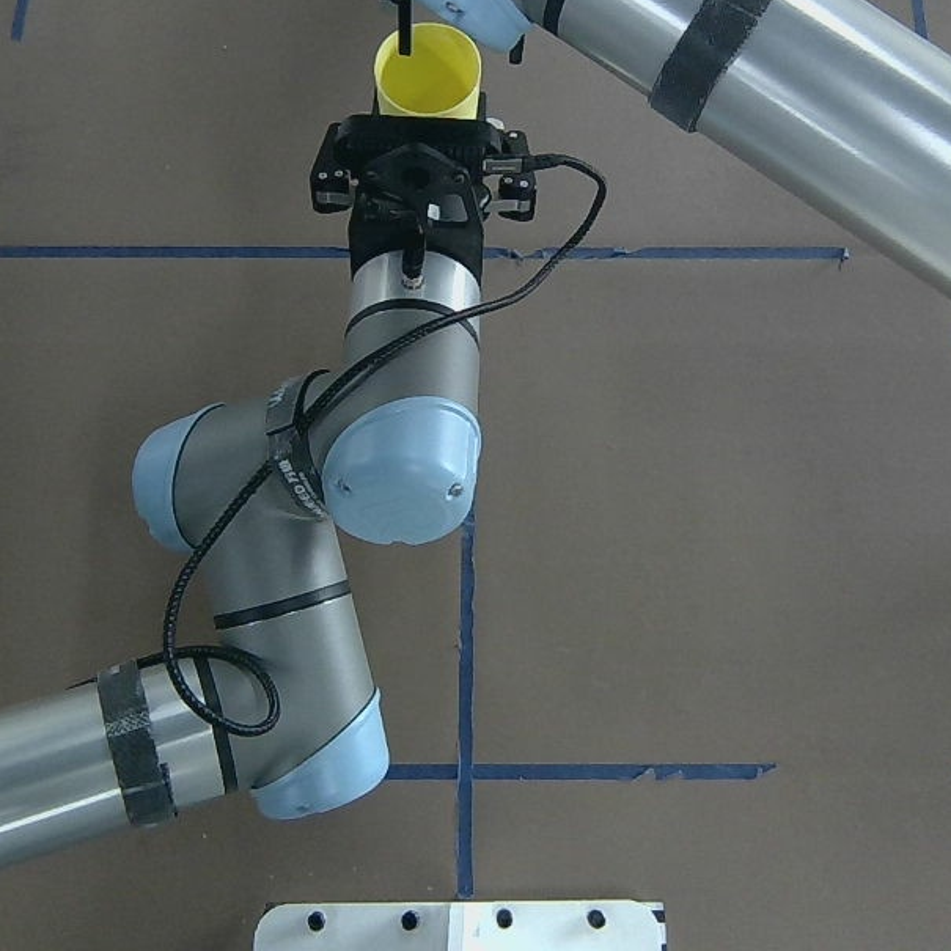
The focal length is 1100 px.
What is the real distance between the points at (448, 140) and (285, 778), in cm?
34.1
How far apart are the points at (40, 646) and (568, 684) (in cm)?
37.9
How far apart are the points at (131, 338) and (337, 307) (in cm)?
16.3
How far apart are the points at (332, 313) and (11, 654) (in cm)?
34.2
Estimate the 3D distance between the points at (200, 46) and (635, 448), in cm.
52.2
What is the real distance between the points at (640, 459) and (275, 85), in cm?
45.2
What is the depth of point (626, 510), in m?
0.823
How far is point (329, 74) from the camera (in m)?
0.962
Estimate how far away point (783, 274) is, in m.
0.893
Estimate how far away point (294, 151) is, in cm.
93.1
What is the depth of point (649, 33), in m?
0.423
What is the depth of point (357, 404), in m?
0.548
